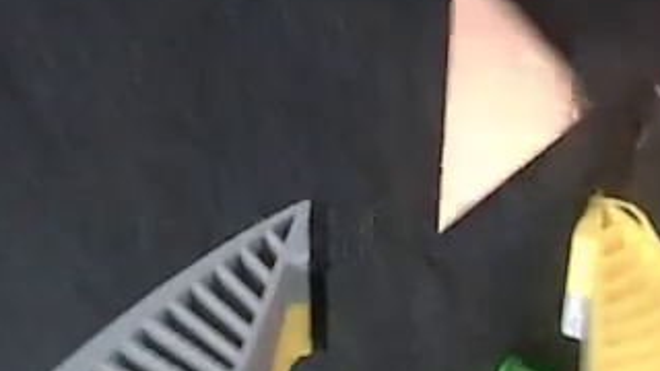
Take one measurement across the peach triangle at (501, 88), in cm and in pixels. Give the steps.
True size ≈ 2.2 cm
Edges: (447, 86), (583, 93)
Size in pixels = sqrt((583 - 447)^2 + (93 - 86)^2) = 136 px
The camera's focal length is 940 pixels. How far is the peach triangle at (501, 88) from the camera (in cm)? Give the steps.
Distance = focal length * true size / size in pixels = 940 * 2.2 / 136 = 15.2 cm
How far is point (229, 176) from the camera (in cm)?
17.1
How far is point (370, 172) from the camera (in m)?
0.17
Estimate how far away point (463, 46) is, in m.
0.16
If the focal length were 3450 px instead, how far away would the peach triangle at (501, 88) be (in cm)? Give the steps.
Distance = focal length * true size / size in pixels = 3450 * 2.2 / 136 = 55.8 cm
